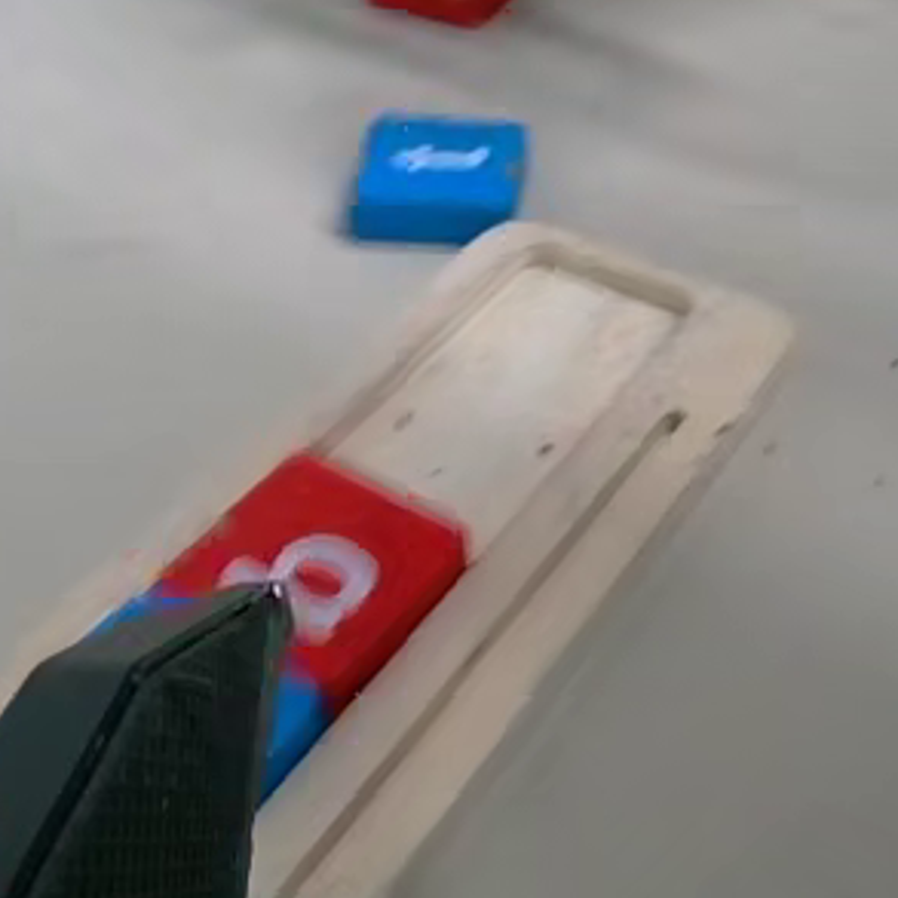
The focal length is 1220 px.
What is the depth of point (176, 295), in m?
0.208
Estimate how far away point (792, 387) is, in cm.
19.4
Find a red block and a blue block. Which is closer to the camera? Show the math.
Red block: at (363, 562), depth ≈ 15.7 cm
Blue block: at (436, 179), depth ≈ 21.8 cm
Compare the depths: 15.7 < 21.8
Closer to the camera: red block
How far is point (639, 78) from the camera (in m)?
0.261
